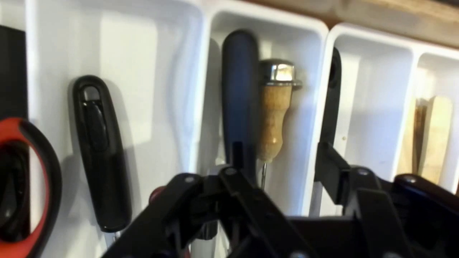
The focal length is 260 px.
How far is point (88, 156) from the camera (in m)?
0.183
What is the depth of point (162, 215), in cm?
9.4
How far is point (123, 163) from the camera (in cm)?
19.7
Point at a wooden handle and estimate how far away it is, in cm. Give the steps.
Location: (274, 118)
Opposite edges: (268, 162), (277, 86)
Size in the image = sqrt((277 - 268)^2 + (162 - 86)^2) = 77 px
Physical size ≈ 6.1 cm
Depth = focal length * physical size / size in the image = 260 * 6.1 / 77 = 20.6 cm
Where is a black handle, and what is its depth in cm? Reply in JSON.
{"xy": [238, 96], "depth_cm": 17.5}
